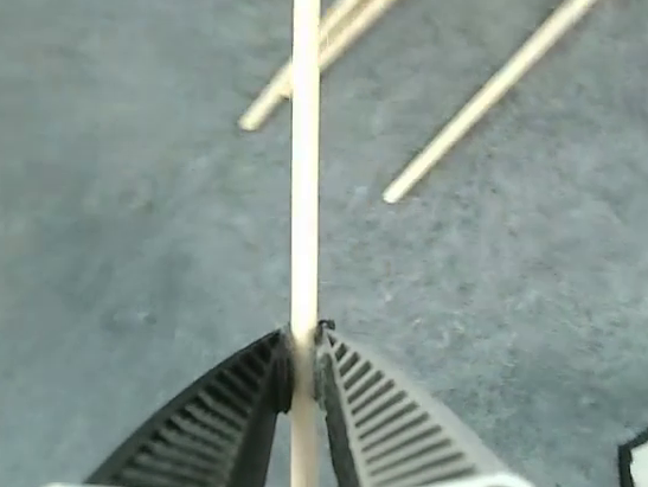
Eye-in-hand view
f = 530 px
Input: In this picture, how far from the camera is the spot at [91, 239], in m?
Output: 0.28 metres.
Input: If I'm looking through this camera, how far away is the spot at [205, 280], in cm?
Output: I'd estimate 27 centimetres.
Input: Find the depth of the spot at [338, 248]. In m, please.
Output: The depth is 0.24 metres.
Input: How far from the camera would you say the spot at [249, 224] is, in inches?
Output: The spot at [249, 224] sits about 10 inches away.
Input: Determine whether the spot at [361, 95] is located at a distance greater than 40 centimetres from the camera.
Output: no
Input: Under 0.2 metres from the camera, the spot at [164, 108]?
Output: no
